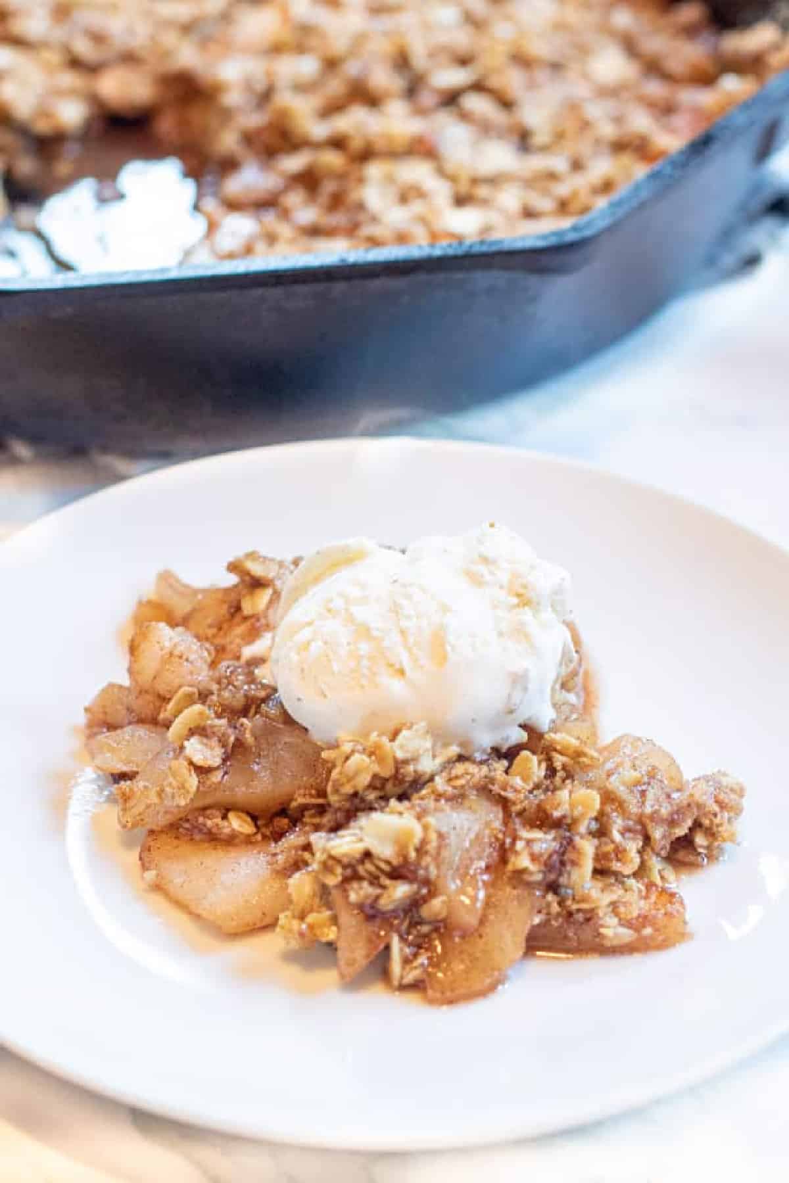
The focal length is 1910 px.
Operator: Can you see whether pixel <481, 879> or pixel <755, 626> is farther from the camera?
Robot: pixel <755, 626>
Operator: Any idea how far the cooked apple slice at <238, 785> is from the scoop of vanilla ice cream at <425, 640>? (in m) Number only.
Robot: 0.045
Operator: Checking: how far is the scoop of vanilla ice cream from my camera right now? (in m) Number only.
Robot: 0.361
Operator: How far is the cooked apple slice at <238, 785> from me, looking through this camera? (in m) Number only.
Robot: 0.360
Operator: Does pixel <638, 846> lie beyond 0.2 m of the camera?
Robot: yes
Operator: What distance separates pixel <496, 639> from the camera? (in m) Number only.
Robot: 0.362
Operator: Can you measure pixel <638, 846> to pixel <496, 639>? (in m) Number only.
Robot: 0.047
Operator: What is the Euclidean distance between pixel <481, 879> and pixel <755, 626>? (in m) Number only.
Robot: 0.097
